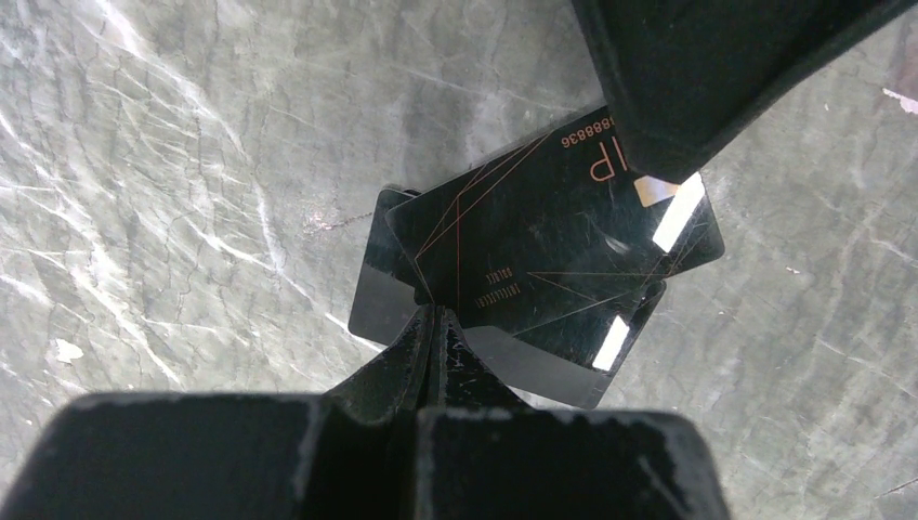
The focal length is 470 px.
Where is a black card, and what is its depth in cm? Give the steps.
Position in the image: (543, 238)
Endpoints: (518, 147), (594, 305)
Size in the image = sqrt((594 - 518)^2 + (305 - 147)^2) = 175 px
Real size: about 5.4 cm
Distance = focal length * real size / size in the image = 470 * 5.4 / 175 = 14.5 cm
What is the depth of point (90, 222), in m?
0.159
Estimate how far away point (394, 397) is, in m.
0.079
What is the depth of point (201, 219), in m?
0.153
